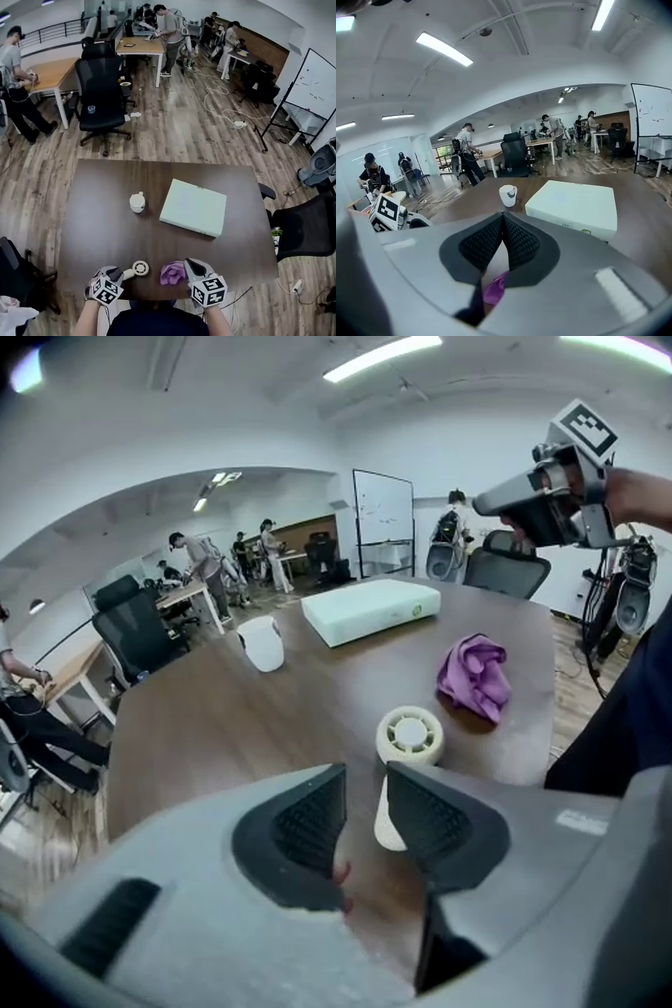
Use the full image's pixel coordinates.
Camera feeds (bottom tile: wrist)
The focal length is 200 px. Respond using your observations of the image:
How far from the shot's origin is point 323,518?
3.331 metres

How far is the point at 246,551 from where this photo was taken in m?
4.464

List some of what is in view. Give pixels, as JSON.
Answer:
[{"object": "handle", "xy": [388, 824]}]

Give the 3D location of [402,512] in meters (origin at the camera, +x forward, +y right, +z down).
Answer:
(2.227, 0.878, -2.270)

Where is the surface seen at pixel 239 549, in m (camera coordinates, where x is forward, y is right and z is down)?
(4.377, -2.526, -3.080)

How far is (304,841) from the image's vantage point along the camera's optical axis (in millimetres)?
70

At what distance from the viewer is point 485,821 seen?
4.5 cm

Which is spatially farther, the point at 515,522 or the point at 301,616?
the point at 301,616

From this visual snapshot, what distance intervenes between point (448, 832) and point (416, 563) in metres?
3.642

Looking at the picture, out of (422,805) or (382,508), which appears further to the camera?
(382,508)

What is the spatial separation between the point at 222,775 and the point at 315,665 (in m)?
0.242

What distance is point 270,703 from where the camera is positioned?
32.5 centimetres

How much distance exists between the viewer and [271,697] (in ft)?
1.099

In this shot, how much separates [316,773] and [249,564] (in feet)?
19.339

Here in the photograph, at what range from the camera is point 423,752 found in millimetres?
173

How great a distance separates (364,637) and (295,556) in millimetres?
3790

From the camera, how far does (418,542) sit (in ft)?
8.676

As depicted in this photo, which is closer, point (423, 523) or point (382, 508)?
point (382, 508)
